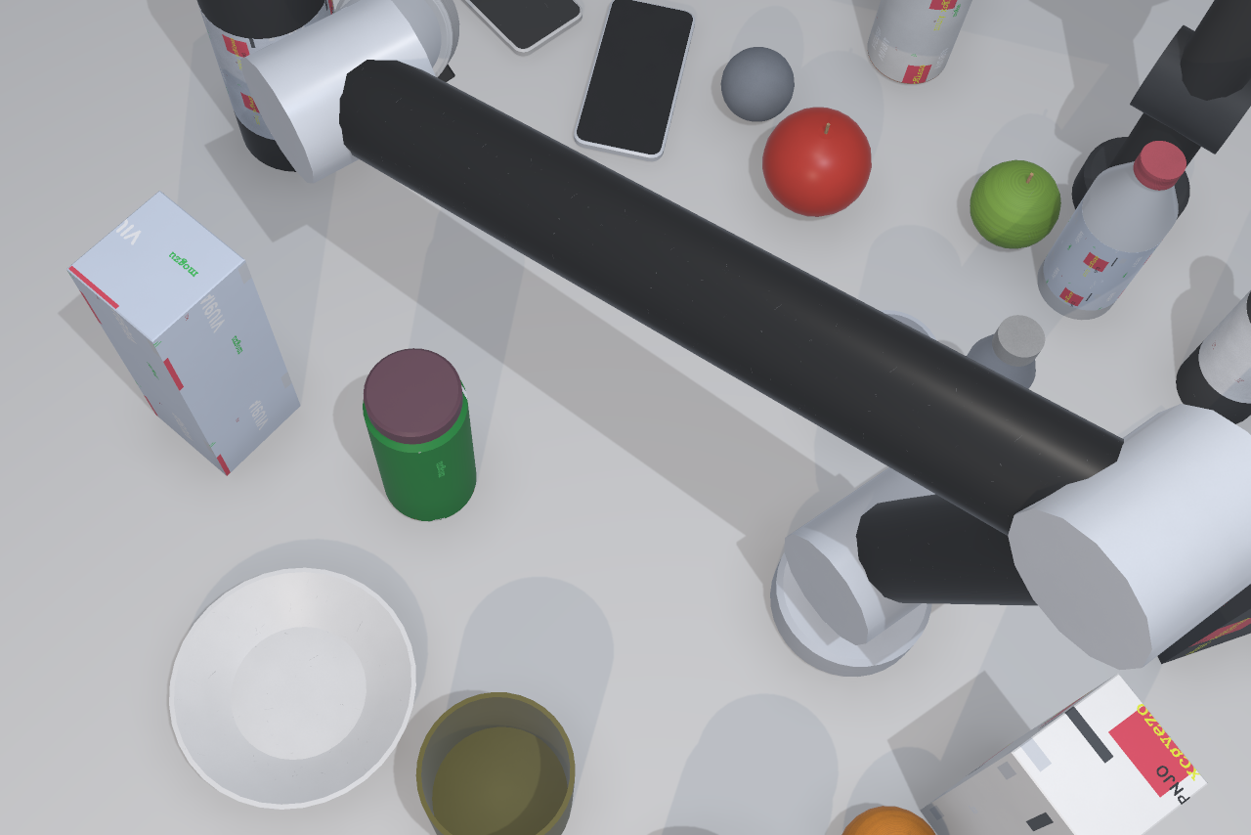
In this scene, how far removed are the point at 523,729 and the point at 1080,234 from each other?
0.511 m

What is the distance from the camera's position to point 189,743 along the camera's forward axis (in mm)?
875

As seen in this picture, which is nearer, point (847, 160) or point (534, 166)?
point (534, 166)

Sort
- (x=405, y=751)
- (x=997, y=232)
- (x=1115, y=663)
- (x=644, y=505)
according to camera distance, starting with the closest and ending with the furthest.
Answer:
1. (x=1115, y=663)
2. (x=405, y=751)
3. (x=644, y=505)
4. (x=997, y=232)

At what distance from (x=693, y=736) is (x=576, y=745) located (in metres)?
0.076

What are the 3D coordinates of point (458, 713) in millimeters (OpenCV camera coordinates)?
(-99, 175, 838)

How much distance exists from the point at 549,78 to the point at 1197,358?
533 millimetres

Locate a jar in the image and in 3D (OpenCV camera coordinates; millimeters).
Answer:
(420, 433), at (-121, 10, 834)

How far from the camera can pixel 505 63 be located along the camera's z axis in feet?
3.695

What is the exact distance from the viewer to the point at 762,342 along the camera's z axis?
2.141ft

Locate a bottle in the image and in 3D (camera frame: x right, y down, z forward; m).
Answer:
[1112, 233], at (0.330, -0.125, 0.956)

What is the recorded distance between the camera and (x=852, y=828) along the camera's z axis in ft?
2.807

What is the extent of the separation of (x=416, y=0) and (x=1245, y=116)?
0.677 m

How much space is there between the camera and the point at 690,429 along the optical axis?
1004mm

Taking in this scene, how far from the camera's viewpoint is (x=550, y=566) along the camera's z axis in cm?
95.8

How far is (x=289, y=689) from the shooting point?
91.0cm

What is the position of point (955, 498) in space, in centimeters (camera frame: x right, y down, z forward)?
(14.5, 3.5, 62.1)

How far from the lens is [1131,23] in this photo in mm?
1176

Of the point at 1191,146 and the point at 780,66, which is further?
the point at 780,66
